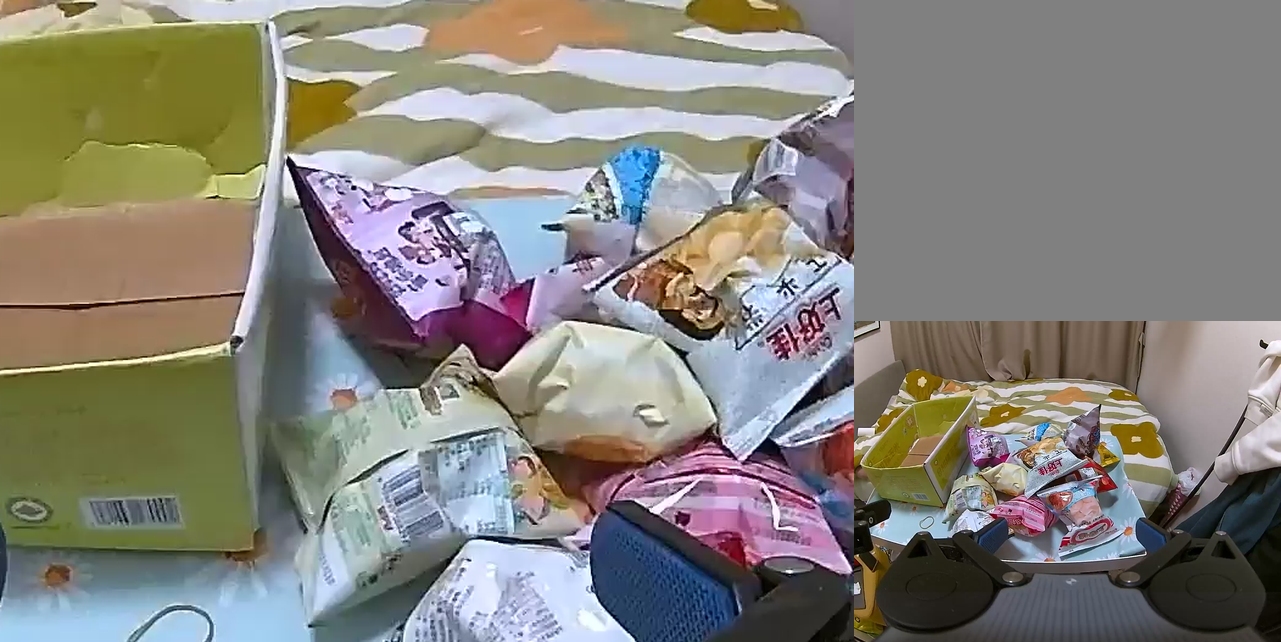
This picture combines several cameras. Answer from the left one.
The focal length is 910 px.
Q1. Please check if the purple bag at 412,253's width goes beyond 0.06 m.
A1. yep

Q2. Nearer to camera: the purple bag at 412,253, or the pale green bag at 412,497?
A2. pale green bag

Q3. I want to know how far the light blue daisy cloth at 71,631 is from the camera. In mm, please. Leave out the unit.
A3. 376

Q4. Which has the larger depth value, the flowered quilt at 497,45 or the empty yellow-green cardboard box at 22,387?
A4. flowered quilt

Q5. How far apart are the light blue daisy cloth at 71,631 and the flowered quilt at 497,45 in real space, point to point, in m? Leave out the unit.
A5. 0.998

